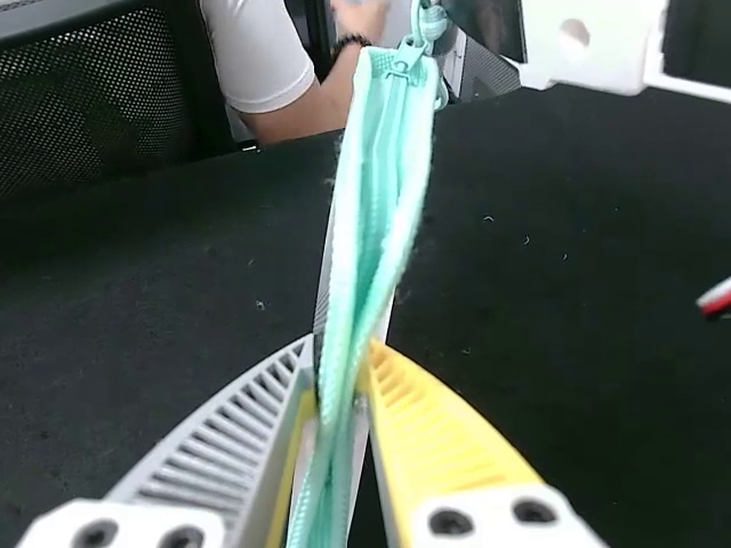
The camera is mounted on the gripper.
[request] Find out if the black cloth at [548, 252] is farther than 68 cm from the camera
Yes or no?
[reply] No
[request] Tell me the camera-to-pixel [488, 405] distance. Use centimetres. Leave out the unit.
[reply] 29.0
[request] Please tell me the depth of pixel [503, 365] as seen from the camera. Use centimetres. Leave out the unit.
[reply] 30.5
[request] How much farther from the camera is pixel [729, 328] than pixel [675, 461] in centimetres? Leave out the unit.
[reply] 4.6
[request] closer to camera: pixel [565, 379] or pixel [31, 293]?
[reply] pixel [565, 379]
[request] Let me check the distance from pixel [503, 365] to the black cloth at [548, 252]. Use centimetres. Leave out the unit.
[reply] 9.6
